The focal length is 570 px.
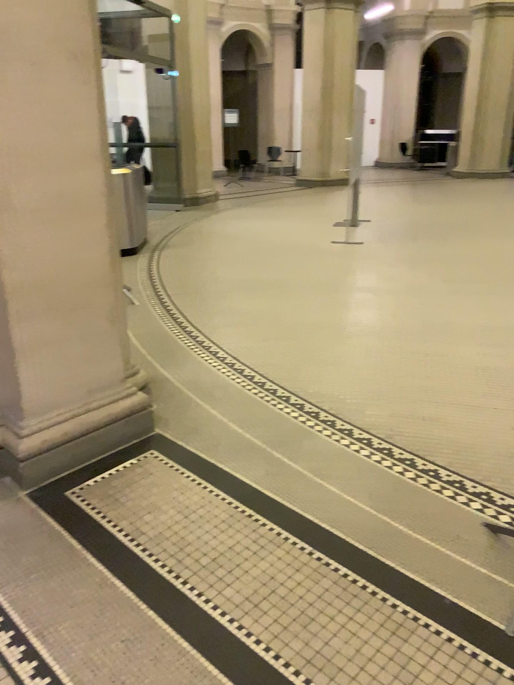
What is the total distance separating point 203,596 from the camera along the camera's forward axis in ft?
6.39

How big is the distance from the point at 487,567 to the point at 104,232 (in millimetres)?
2098

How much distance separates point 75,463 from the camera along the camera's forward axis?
2.68m

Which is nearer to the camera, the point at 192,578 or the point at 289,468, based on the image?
the point at 192,578

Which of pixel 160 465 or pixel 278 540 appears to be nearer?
pixel 278 540

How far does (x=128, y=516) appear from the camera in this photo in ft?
7.70

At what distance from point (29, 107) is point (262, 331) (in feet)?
8.31

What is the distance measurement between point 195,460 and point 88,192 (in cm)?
133

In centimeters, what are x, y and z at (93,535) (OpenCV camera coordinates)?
(-64, 79, 224)

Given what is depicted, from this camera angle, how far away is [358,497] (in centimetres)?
247

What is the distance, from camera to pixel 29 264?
241 cm

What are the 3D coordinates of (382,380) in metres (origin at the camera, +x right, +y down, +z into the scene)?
(0.80, 0.28, 3.58)

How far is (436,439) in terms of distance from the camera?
2924mm

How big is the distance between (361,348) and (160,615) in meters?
2.59

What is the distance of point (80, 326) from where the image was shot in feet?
8.68

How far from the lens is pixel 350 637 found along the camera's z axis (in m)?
1.80

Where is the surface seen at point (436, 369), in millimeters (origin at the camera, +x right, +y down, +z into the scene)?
(1179, 224, 3719)

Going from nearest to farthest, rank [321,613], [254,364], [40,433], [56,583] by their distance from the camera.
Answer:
[321,613] < [56,583] < [40,433] < [254,364]

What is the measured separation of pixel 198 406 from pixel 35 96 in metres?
1.79

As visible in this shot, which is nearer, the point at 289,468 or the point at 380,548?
the point at 380,548

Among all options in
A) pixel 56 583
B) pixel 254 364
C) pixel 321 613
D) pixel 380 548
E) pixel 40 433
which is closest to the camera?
pixel 321 613

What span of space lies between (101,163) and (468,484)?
217cm

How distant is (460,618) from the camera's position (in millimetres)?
1856
